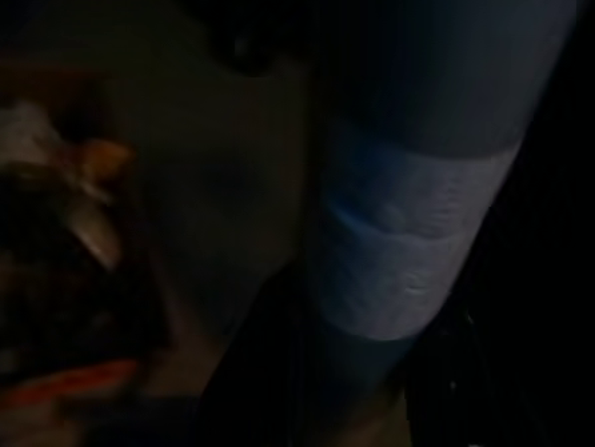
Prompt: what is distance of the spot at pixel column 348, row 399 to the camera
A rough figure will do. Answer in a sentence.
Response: From the lens, the spot at pixel column 348, row 399 is about 0.08 metres away.

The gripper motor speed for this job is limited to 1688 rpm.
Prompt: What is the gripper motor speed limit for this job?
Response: 1688 rpm

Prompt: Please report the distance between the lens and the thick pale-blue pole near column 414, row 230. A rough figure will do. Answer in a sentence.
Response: The camera sees the thick pale-blue pole near column 414, row 230 at a depth of 0.06 metres.

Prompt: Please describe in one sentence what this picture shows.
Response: The picture shows a dim, blurry scene with a thick bluish object bearing a pale label on the right and an open container of assorted items on the left.

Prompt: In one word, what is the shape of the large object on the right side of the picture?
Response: Cylindrical

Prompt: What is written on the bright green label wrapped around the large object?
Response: The label is pale greyish-white, not green.

